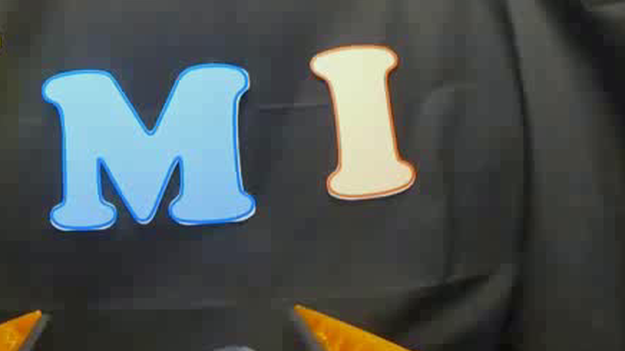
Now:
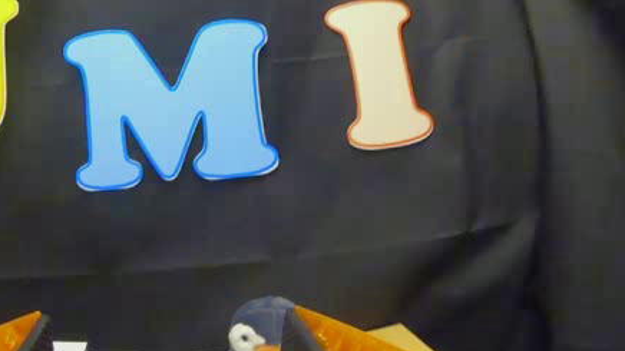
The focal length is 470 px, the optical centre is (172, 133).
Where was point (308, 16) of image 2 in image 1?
[294, 62]
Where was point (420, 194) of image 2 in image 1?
[398, 243]
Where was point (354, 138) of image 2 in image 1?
[334, 187]
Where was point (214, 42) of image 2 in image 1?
[195, 86]
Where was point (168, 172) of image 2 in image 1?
[143, 216]
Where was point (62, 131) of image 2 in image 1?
[38, 169]
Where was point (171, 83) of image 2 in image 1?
[149, 127]
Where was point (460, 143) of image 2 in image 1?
[442, 194]
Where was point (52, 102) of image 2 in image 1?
[29, 140]
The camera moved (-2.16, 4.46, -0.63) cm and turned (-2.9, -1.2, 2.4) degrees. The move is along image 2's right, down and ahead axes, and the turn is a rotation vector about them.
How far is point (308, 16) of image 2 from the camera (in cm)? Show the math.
Same point in image 1: (294, 62)
Lens distortion: too large to triangulate
Estimated depth ≈ 80.0 cm
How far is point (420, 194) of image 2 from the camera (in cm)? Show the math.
Same point in image 1: (398, 243)
Lens distortion: too large to triangulate
Estimated depth ≈ 78.2 cm
